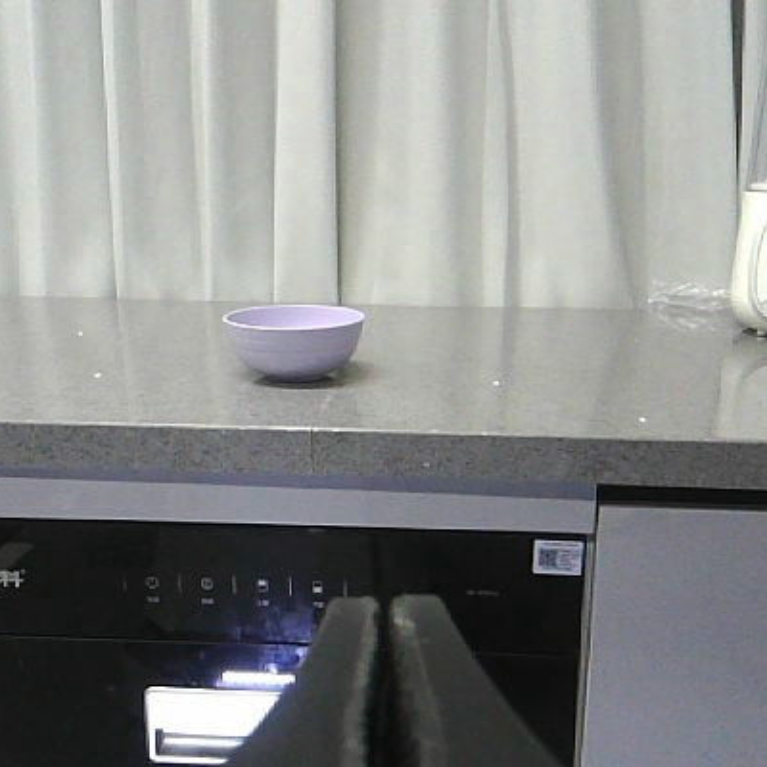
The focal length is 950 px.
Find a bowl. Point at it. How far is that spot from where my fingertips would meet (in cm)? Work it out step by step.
Where the fingertips would meet: pixel (389, 670), depth ≈ 12.0 cm
Bowl: pixel (284, 340), depth ≈ 84.7 cm
Forward = object depth − fingertip depth = 84.7 − 12.0 = 72.7 cm
Right of the fingertips ≈ -9.3 cm
Down from the fingertips ≈ -11.1 cm
Total distance = √(forward² + right² + down²) = √(72.7² + (-9.3)² + (-11.1)²) = 74.1 cm
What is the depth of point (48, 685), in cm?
85.2
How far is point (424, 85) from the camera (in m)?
1.289
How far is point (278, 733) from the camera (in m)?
0.085
